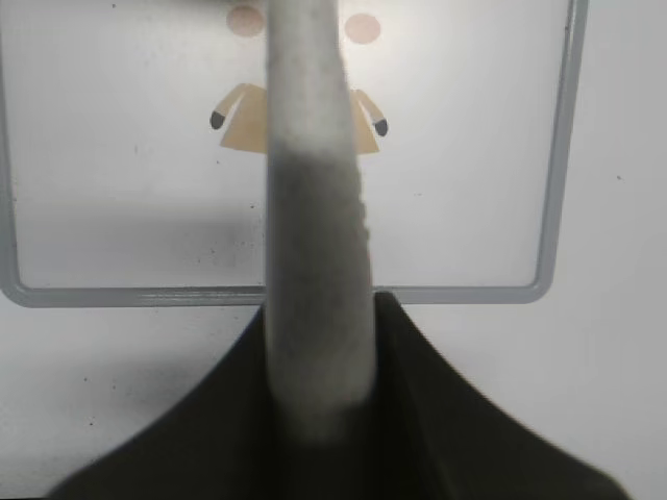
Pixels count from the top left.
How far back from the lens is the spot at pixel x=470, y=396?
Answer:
7.8cm.
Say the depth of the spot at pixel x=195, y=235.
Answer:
20.2cm.
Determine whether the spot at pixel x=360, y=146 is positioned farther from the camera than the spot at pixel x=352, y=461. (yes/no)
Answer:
Yes.
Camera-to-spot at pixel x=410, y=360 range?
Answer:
8.8cm.
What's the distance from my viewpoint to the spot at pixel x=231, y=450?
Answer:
6.4cm.
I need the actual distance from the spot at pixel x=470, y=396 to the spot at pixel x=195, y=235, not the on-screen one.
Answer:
14.7cm.
